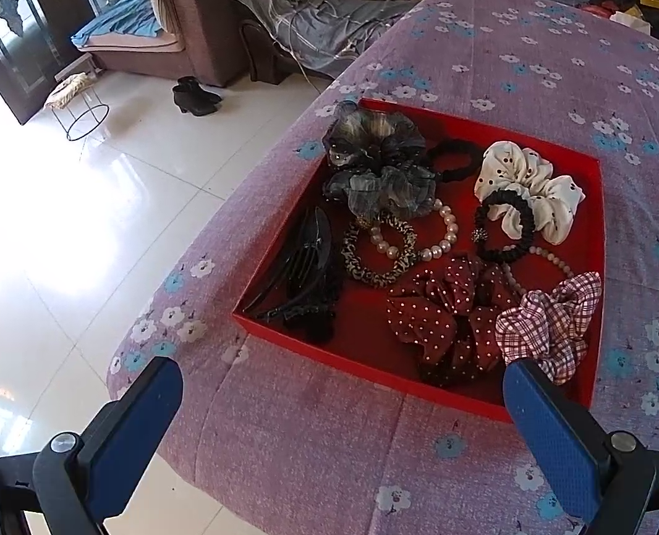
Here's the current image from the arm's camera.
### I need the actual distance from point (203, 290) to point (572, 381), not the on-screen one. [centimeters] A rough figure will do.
I get 27 cm.

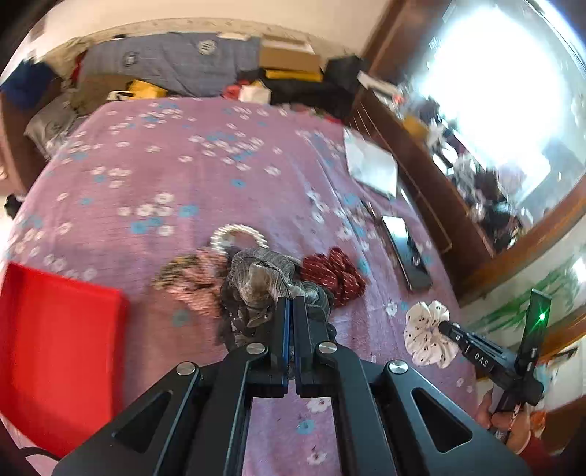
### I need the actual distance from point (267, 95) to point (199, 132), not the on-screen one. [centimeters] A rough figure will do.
I get 75 cm.

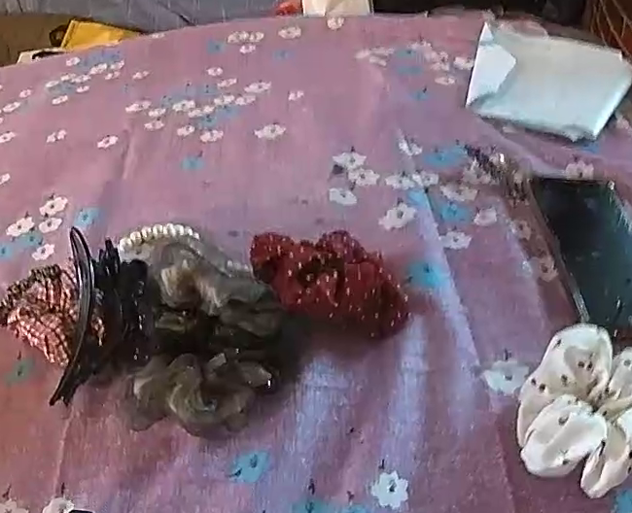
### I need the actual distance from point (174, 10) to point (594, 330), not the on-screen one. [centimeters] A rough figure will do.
I get 165 cm.

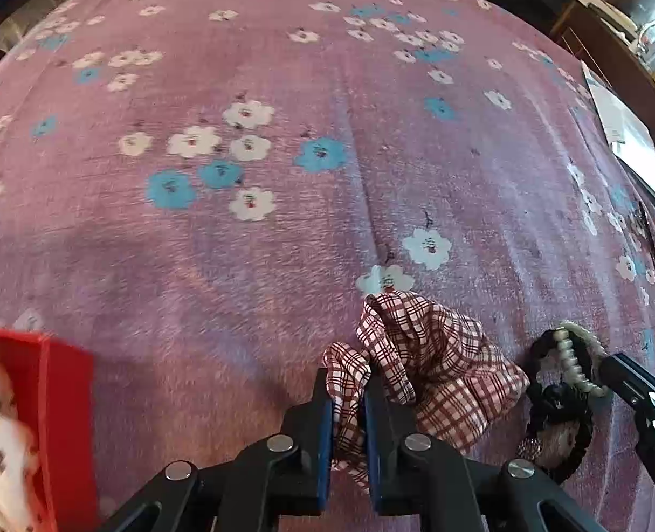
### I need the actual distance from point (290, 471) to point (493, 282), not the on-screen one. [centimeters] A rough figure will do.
I get 14 cm.

